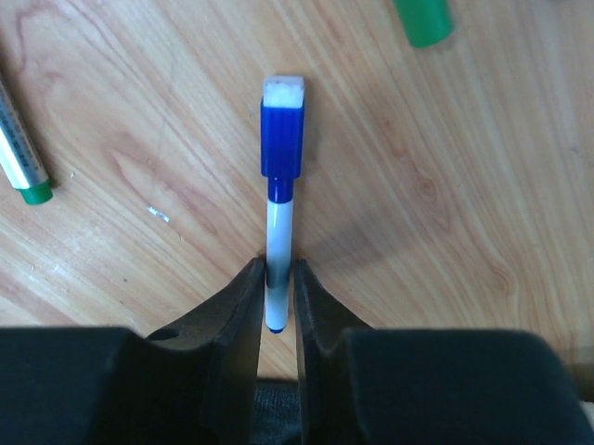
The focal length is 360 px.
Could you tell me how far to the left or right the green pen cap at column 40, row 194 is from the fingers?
Left by 3.2 inches
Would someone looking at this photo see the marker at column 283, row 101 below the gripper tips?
No
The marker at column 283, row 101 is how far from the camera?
About 3.9 inches
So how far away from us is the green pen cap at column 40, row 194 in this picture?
About 4.9 inches
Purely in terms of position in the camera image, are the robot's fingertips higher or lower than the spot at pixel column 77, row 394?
Higher
